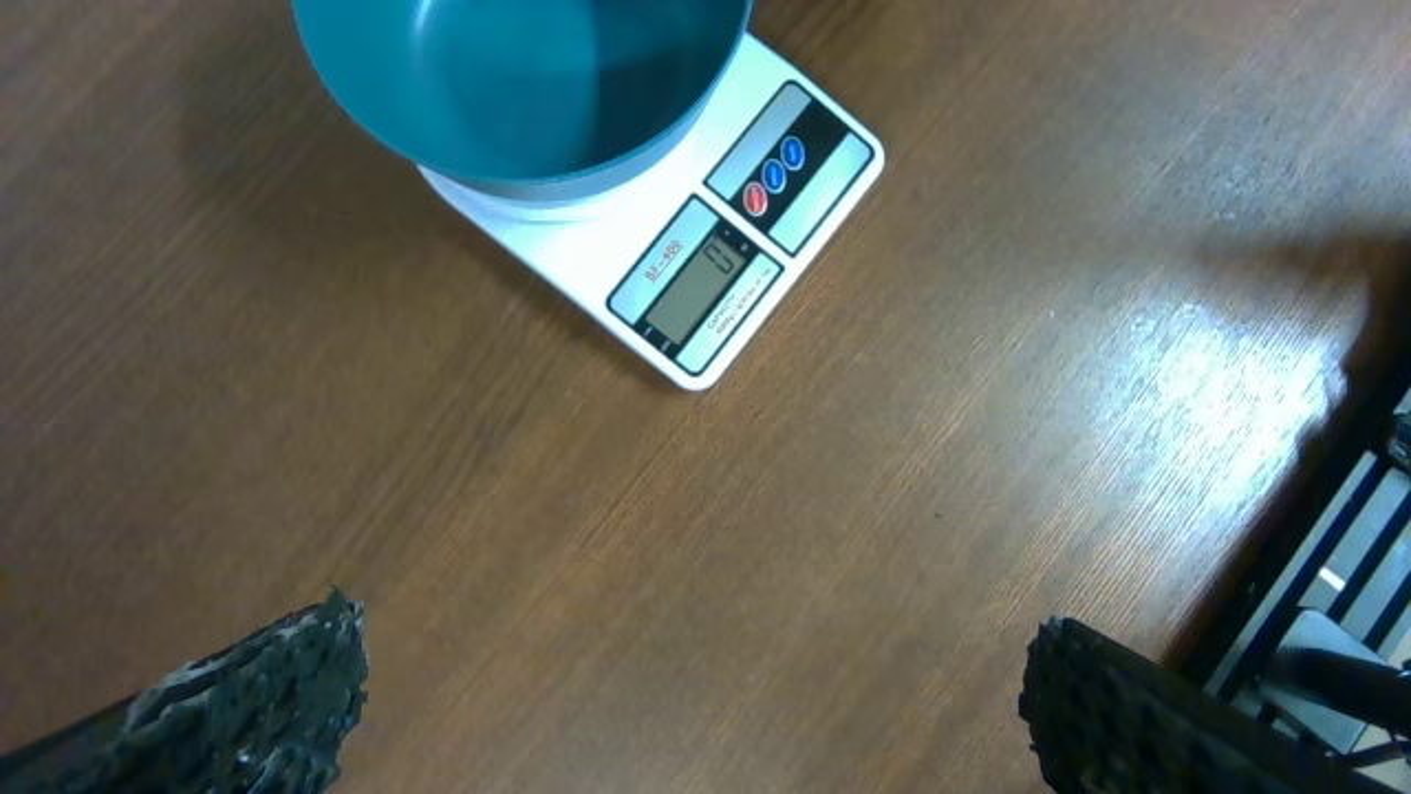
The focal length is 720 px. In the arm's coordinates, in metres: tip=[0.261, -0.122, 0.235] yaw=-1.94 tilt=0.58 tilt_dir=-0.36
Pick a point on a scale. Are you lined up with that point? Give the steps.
Scale: at (677, 254)
Spot straight below the gripper: (707, 532)
Gap right in the image: about -0.014 m
Gap up in the image: about 0.128 m
Image right, in the arm's axes = (cos(yaw), sin(yaw)) = (cos(-1.94), sin(-1.94)) = (-0.361, -0.933)
Image up, in the arm's axes = (-sin(yaw), cos(yaw)) = (0.933, -0.361)
Move = gap right * image right + gap up * image up = -0.014 * (-0.361, -0.933) + 0.128 * (0.933, -0.361) = (0.124, -0.033) m
Target = tip + move = (0.261, -0.122) + (0.124, -0.033) = (0.385, -0.155) m
Length of the move = sqrt(0.124^2 + (-0.033)^2) = 0.128 m
Lined up (within 0.02 m)? 0.128 >= 0.02, so no
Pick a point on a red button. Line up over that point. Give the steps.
Red button: at (757, 199)
Spot straight below the gripper: (707, 532)
Gap right in the image: about 0.022 m
Gap up in the image: about 0.156 m
Image right, in the arm's axes = (cos(yaw), sin(yaw)) = (cos(-1.94), sin(-1.94)) = (-0.361, -0.933)
Image up, in the arm's axes = (-sin(yaw), cos(yaw)) = (0.933, -0.361)
Move = gap right * image right + gap up * image up = 0.022 * (-0.361, -0.933) + 0.156 * (0.933, -0.361) = (0.138, -0.077) m
Target = tip + move = (0.261, -0.122) + (0.138, -0.077) = (0.399, -0.199) m
Length of the move = sqrt(0.138^2 + (-0.077)^2) = 0.158 m
Lined up already (within 0.02 m)? 0.158 >= 0.02, so no
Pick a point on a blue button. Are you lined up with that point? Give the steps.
Blue button: at (790, 146)
Spot straight below the gripper: (707, 532)
Gap right in the image: about 0.038 m
Gap up in the image: about 0.182 m
Image right, in the arm's axes = (cos(yaw), sin(yaw)) = (cos(-1.94), sin(-1.94)) = (-0.361, -0.933)
Image up, in the arm's axes = (-sin(yaw), cos(yaw)) = (0.933, -0.361)
Move = gap right * image right + gap up * image up = 0.038 * (-0.361, -0.933) + 0.182 * (0.933, -0.361) = (0.156, -0.101) m
Target = tip + move = (0.261, -0.122) + (0.156, -0.101) = (0.417, -0.223) m
Length of the move = sqrt(0.156^2 + (-0.101)^2) = 0.186 m
Lined up (within 0.02 m)? 0.186 >= 0.02, so no
